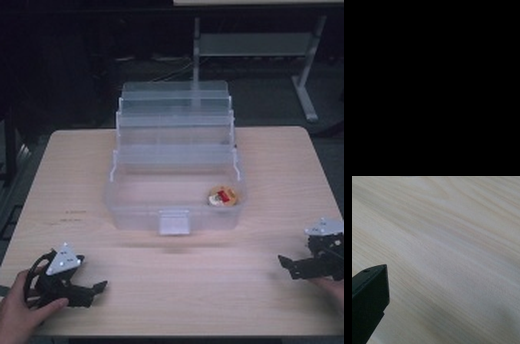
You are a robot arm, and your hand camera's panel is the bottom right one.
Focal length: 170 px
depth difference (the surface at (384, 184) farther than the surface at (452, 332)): 0.061 meters
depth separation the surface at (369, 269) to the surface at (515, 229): 0.063 meters
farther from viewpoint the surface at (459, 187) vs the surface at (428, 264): The surface at (459, 187)
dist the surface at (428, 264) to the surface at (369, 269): 0.059 meters
